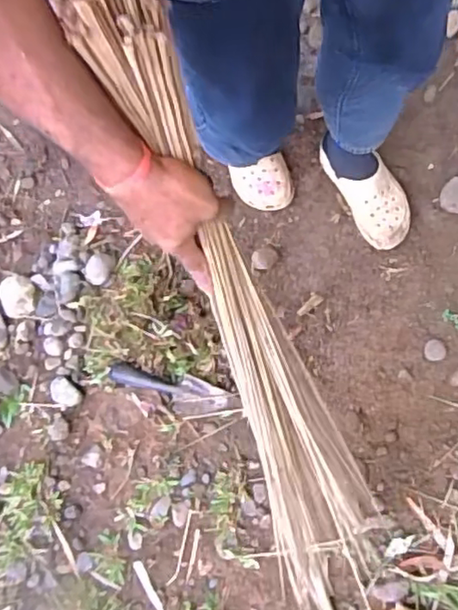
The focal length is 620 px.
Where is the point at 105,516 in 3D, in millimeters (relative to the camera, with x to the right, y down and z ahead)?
(-202, 356, 1095)

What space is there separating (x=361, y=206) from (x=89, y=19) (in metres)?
0.720

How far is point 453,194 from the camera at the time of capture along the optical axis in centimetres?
106.1

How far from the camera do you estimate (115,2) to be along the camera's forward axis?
0.437 meters

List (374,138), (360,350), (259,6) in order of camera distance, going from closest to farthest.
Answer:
(259,6), (374,138), (360,350)

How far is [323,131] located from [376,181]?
14.7 centimetres

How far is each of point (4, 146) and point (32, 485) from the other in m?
0.651

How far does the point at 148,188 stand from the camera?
1.589 ft

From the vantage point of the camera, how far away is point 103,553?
3.541 feet

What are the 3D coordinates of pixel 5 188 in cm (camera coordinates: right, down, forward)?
(-43.2, -23.3, 126.7)

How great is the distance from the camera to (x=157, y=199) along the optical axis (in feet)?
1.608

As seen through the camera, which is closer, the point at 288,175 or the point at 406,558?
the point at 406,558

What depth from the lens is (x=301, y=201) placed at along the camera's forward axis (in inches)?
44.81

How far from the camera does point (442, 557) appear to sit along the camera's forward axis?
95.6 centimetres

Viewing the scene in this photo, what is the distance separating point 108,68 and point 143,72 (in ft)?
0.087

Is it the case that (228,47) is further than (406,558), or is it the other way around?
(406,558)

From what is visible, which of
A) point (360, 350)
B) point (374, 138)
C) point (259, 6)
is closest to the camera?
point (259, 6)

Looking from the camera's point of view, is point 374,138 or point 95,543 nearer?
point 374,138

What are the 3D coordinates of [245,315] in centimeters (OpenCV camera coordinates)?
(1.9, 0.9, 61.4)

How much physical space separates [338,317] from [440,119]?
418 mm

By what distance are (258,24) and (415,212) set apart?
0.591 m

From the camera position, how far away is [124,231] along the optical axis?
3.905 ft

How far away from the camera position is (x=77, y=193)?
122.3cm
